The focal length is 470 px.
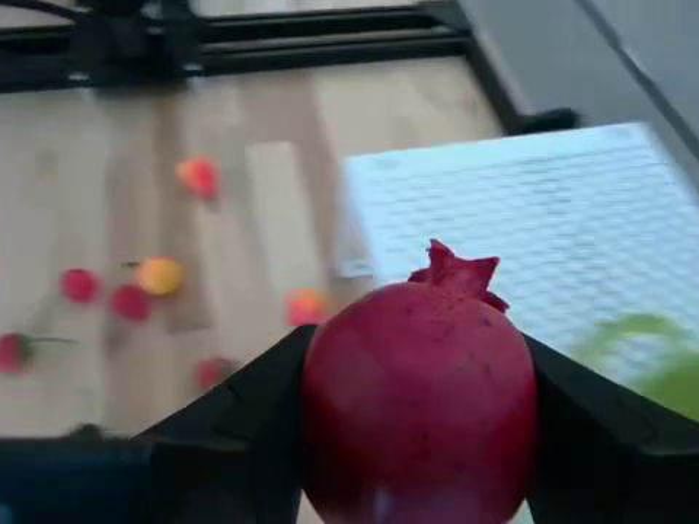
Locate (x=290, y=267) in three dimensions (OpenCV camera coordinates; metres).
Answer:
(-0.049, 0.004, 0.404)

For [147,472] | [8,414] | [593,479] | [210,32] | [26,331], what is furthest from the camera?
[210,32]

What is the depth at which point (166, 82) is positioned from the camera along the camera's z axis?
1.635ft

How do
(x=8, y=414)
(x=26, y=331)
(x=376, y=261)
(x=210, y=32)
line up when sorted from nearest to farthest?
(x=376, y=261) → (x=8, y=414) → (x=26, y=331) → (x=210, y=32)

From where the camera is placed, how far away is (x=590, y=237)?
0.907 feet

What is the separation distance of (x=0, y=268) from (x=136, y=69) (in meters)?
0.230

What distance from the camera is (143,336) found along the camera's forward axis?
36.4 centimetres

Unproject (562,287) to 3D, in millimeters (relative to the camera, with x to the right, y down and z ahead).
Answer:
(118, 14, 258)

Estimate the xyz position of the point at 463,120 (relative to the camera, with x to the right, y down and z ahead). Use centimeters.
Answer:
(12.4, -15.3, 50.9)

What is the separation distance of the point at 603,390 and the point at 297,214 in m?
0.374

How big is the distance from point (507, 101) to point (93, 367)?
46.5 centimetres

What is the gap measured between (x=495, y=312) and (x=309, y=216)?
1.157 ft

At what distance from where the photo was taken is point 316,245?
41.7cm

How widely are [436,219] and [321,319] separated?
13.7 centimetres

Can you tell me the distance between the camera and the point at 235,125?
0.478m

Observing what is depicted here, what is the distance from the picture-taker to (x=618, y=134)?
1.052 feet

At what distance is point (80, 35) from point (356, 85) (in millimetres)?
280

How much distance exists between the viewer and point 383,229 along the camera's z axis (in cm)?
26.6

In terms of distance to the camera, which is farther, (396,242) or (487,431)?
(396,242)

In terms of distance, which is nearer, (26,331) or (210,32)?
(26,331)

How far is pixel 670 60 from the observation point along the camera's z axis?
2007 millimetres

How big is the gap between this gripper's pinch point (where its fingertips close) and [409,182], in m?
0.189

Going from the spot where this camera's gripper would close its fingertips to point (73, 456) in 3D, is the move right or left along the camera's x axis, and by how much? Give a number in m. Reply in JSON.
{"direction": "left", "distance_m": 0.035}

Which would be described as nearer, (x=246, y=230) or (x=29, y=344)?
(x=29, y=344)

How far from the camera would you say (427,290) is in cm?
8.8

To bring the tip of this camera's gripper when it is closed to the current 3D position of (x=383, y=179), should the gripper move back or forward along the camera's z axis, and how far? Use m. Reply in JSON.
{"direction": "forward", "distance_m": 0.175}

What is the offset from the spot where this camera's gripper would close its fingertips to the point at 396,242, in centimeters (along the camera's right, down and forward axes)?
(1.3, -3.0, 15.4)
